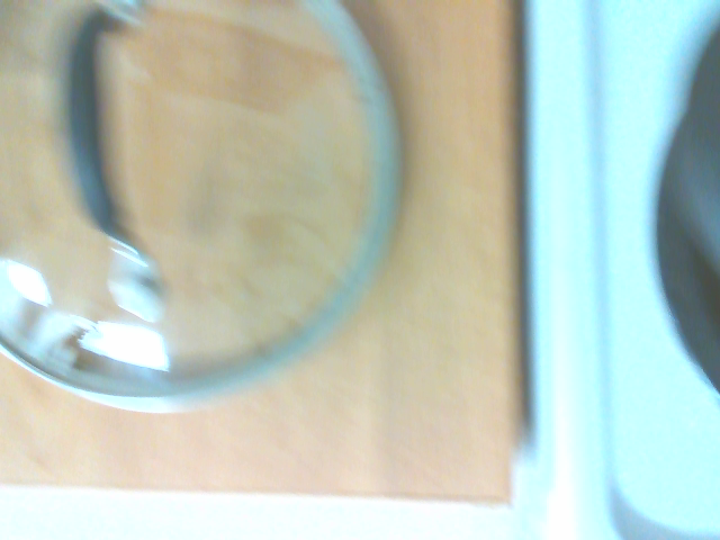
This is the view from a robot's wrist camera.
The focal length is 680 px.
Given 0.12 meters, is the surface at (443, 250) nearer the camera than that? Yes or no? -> no
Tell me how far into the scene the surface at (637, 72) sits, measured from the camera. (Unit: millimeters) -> ~279 millimeters
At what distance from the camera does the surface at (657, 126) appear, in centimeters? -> ~28 centimeters
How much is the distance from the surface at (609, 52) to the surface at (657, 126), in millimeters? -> ~36 millimeters
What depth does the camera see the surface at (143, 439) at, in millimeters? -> ~278 millimeters
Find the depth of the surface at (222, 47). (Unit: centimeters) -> ~28 centimeters
